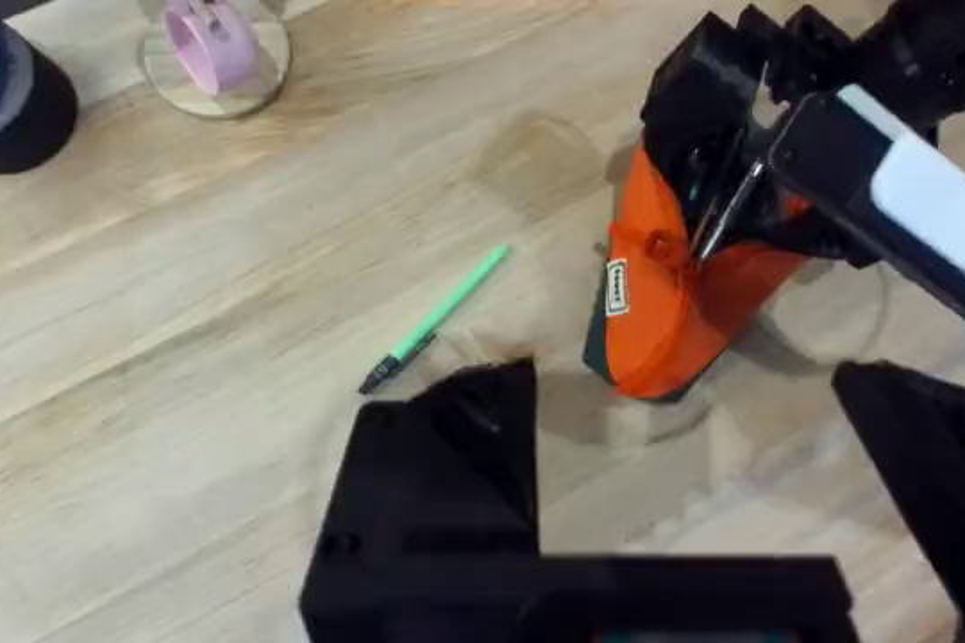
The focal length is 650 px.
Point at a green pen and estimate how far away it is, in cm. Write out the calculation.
Position in the image: (420, 338)
Edge pixels: (362, 394), (508, 250)
Span in pixels = sqrt((508 - 362)^2 + (394 - 250)^2) = 205 px
Real span ≈ 14.5 cm
Depth = focal length * real span / span in pixels = 650 * 14.5 / 205 = 46.0 cm
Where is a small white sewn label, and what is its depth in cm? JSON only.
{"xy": [619, 267], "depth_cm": 43.3}
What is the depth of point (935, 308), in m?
0.501
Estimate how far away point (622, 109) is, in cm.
50.5
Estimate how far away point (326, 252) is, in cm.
46.7
